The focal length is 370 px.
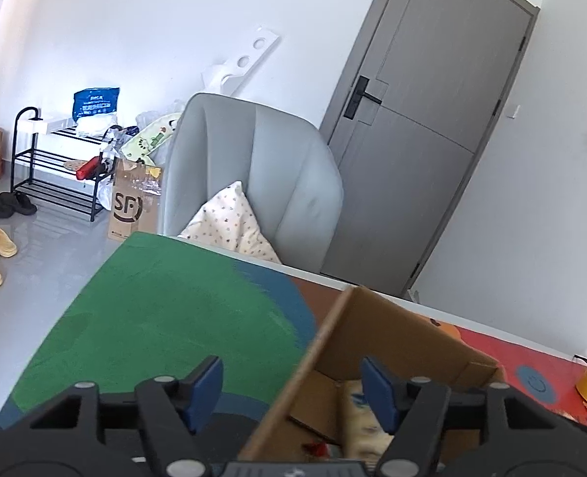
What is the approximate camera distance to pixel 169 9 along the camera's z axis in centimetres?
150.8

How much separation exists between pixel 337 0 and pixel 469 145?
1.04m

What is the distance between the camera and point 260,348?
34.0 cm

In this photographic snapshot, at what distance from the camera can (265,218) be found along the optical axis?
915mm

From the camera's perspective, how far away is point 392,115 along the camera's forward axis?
1.76 m

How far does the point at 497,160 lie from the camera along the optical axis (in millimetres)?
1654

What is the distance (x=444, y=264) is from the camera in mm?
1875

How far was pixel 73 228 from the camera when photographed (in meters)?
1.66

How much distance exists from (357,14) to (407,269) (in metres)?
1.47

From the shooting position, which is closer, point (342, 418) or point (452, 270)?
point (342, 418)

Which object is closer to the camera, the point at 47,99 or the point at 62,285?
the point at 62,285

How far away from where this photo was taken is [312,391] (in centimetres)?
29.6

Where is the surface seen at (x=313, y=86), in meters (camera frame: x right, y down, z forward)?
(0.099, -0.758, 1.702)

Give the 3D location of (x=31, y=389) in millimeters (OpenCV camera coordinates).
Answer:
(-194, 105, 200)

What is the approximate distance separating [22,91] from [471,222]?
8.735 ft

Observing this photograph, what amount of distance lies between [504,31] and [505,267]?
1321mm

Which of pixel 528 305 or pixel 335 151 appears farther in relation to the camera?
pixel 335 151

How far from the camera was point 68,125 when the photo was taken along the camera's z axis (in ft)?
5.26

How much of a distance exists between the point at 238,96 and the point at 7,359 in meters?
1.52

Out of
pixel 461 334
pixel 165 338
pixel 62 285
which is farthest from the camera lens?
pixel 62 285

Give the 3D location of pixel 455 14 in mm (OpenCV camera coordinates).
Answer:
(837, -1202, 1521)

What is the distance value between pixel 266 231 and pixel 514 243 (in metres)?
1.11

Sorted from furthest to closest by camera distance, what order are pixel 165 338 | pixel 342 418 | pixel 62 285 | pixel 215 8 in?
pixel 215 8 > pixel 62 285 > pixel 165 338 > pixel 342 418
